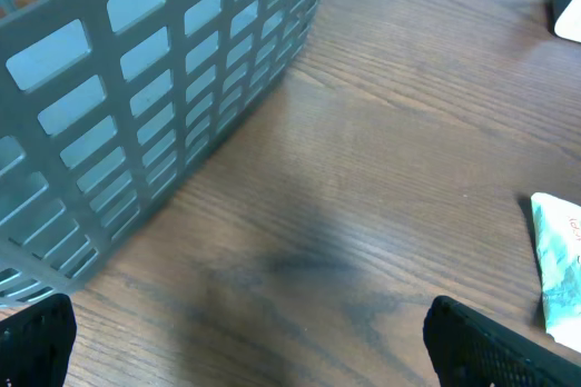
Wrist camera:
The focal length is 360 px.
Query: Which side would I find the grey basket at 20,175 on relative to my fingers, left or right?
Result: left
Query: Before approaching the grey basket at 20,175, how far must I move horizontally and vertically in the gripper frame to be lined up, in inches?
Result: left: 3.1in; up: 0.8in
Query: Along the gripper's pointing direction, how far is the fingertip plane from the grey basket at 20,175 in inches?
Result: 1.7in
